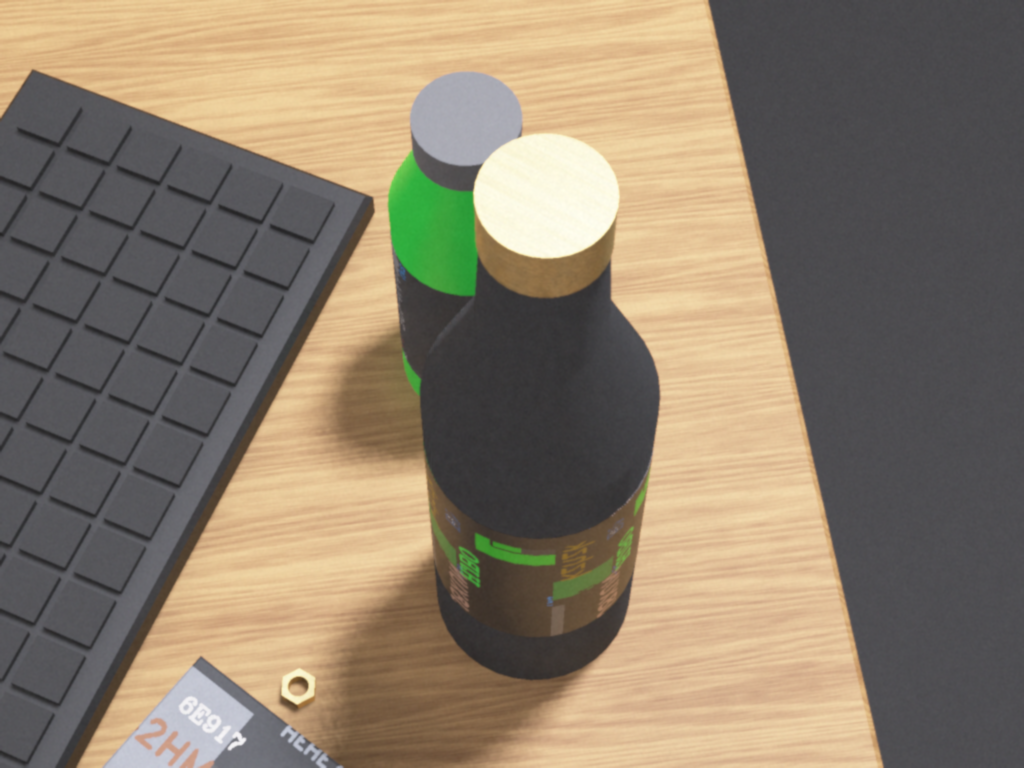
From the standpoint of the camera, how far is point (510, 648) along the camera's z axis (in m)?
0.587

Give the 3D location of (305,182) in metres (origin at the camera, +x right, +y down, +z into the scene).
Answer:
(-0.069, -0.067, 0.673)

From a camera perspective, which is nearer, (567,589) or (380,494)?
(567,589)

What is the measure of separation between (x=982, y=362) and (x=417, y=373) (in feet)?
3.149

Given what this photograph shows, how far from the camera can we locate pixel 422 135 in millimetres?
533

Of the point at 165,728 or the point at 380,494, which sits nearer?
the point at 165,728

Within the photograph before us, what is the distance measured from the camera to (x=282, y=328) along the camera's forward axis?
64.9 cm

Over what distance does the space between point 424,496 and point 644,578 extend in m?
0.074

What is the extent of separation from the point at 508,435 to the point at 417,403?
0.182 m

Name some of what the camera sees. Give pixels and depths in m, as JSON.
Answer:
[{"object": "bottle", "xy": [539, 421], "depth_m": 0.468}]

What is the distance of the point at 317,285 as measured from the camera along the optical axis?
0.656 metres

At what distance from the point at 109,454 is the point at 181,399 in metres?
0.028

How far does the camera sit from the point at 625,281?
67.2cm

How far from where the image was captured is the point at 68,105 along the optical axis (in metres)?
0.683

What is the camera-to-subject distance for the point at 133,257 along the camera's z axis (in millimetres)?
657

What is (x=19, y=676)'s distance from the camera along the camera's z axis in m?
0.594

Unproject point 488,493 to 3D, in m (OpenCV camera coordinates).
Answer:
(-0.006, 0.027, 0.489)

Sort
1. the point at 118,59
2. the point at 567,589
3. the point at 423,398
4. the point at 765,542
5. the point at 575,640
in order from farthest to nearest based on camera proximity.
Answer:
the point at 118,59, the point at 765,542, the point at 575,640, the point at 567,589, the point at 423,398
